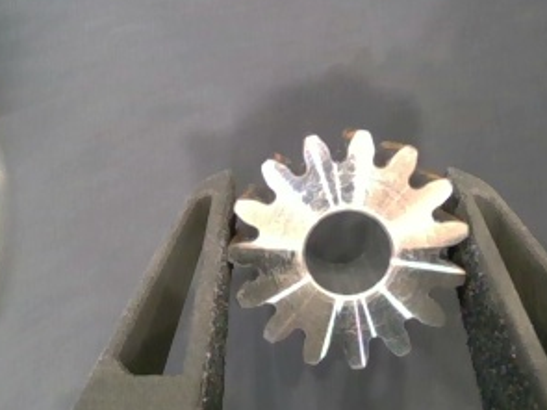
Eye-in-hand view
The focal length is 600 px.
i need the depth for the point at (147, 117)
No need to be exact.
About 161 millimetres from the camera.
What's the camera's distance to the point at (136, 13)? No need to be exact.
The camera is 158 millimetres from the point at (136, 13).
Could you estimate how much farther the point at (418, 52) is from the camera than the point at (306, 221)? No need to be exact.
by 53 millimetres
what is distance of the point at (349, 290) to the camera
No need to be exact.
About 102 millimetres from the camera.
